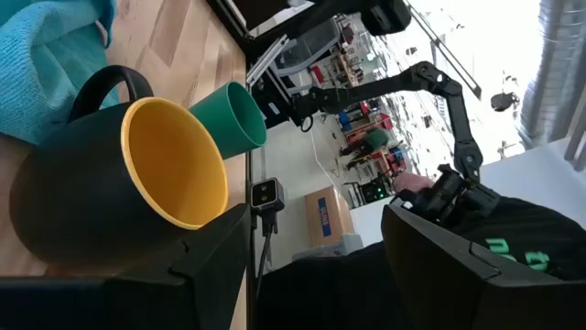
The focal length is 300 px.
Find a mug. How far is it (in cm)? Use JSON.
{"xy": [121, 183], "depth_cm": 14.8}
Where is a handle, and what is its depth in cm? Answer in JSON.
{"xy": [113, 74], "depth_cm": 20.8}
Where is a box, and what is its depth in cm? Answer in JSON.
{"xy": [326, 205], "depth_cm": 327.9}
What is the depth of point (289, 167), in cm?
334.9
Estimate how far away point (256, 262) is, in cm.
43.8
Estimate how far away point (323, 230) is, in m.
3.07
